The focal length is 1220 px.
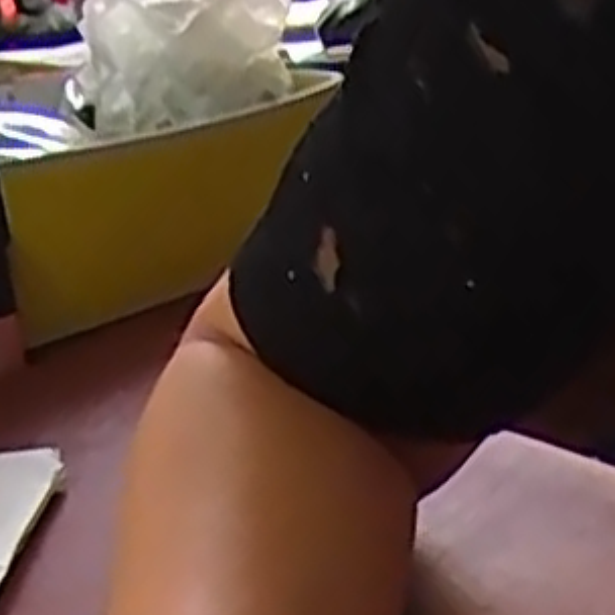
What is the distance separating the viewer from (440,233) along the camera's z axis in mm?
318

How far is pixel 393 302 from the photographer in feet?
1.080

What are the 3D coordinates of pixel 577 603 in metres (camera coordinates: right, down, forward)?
(0.083, 0.091, 0.369)

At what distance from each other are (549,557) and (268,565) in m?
0.133

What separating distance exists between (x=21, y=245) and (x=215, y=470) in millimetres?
308

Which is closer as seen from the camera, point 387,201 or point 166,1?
point 387,201

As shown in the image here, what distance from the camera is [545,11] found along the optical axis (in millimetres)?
275

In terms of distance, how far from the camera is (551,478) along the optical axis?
44.5 cm

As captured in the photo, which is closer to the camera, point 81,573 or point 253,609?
point 253,609

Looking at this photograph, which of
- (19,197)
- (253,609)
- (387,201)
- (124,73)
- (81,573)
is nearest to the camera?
(253,609)

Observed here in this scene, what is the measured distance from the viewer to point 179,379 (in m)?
0.376

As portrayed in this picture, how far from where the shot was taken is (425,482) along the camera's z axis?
0.394 metres

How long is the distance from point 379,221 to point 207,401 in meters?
0.077

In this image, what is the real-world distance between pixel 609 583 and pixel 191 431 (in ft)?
0.462

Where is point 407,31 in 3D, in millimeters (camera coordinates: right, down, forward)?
(25, -69, 310)

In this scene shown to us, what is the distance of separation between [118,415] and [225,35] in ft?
1.184

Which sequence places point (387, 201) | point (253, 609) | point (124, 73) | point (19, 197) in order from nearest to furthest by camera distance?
1. point (253, 609)
2. point (387, 201)
3. point (19, 197)
4. point (124, 73)

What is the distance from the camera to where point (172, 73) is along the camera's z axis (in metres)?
0.785

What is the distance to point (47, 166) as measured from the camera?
0.632 metres

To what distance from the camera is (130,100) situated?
787mm

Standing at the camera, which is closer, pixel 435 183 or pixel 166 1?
pixel 435 183

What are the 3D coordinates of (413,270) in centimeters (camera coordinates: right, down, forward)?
(2.8, -1.0, 32.4)

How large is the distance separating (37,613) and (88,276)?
0.278 m
